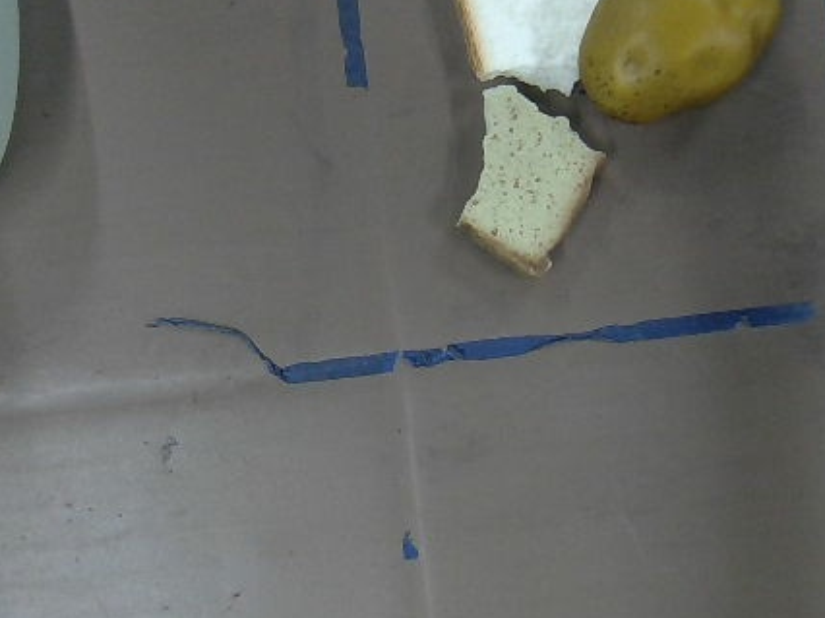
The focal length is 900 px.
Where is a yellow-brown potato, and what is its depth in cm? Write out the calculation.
Pixel: (678, 41)
Endpoints: (580, 50), (763, 50)
Size in the image = 763 - 580 = 183 px
True size: about 8.0 cm
Distance = focal length * true size / size in the image = 900 * 8.0 / 183 = 39.3 cm
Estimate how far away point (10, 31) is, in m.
0.41
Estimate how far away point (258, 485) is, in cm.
45.8
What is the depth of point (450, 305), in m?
0.45
